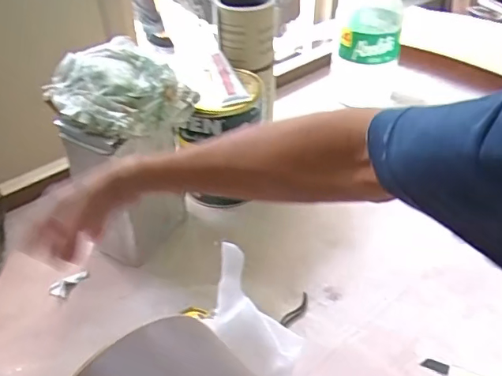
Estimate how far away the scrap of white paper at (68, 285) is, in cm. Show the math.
Edge pixels: (49, 294), (89, 273)
True size ≈ 7.3 cm
Size in pixels = √((89 - 49)² + (294 - 273)²) = 45 px
Focal length ≈ 490 px
Depth = focal length · true size / size in pixels = 490 · 7.3 / 45 = 79.5 cm
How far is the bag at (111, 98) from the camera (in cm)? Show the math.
Edge pixels: (61, 60), (177, 126)
True size ≈ 19.7 cm
Size in pixels = √((177 - 61)² + (126 - 60)²) = 133 px
Depth = focal length · true size / size in pixels = 490 · 19.7 / 133 = 72.6 cm
